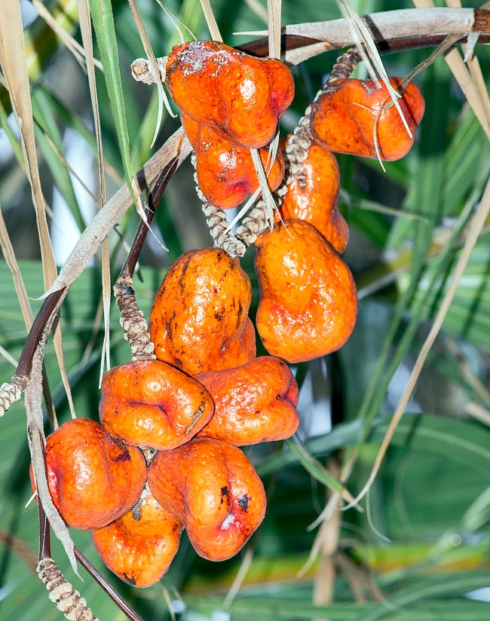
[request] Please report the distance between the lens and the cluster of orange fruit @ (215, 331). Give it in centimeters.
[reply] 49.6 centimetres
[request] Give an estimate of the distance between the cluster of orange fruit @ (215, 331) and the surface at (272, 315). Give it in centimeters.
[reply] 4.3 centimetres
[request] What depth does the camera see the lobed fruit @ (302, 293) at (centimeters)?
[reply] 51.4 centimetres
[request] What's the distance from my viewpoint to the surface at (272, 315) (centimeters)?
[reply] 52.9 centimetres
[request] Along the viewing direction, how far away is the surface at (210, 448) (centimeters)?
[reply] 47.3 centimetres
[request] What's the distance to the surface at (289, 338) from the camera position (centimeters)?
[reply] 52.5 centimetres
